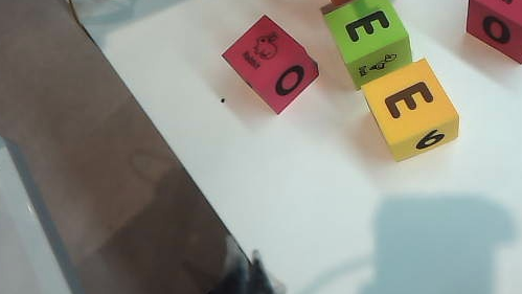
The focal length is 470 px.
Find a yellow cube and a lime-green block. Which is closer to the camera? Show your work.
Yellow cube: at (416, 117), depth ≈ 32.2 cm
Lime-green block: at (370, 35), depth ≈ 35.8 cm
Comparison: 32.2 < 35.8
Answer: yellow cube
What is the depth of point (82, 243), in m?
1.26
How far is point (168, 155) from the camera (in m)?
1.29
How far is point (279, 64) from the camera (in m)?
0.37
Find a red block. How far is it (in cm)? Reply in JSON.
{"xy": [519, 3], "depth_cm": 33.4}
